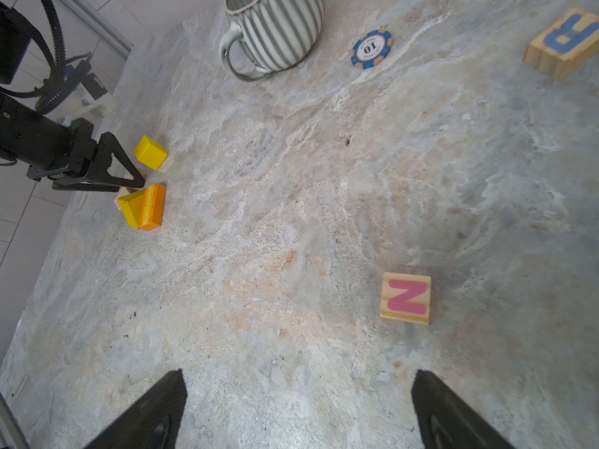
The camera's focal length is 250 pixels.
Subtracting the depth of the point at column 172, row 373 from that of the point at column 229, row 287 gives 17.2 centimetres.
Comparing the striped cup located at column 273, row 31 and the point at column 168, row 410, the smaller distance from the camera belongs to the point at column 168, row 410.
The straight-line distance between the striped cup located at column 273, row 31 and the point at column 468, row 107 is 19.4 centimetres.
